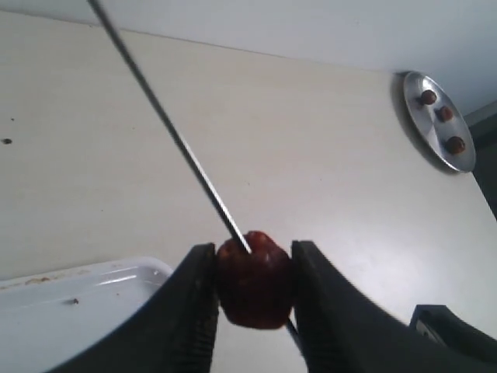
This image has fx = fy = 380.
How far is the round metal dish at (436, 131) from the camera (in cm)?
69.0
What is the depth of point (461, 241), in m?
0.586
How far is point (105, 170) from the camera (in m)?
0.295
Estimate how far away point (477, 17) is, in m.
0.599
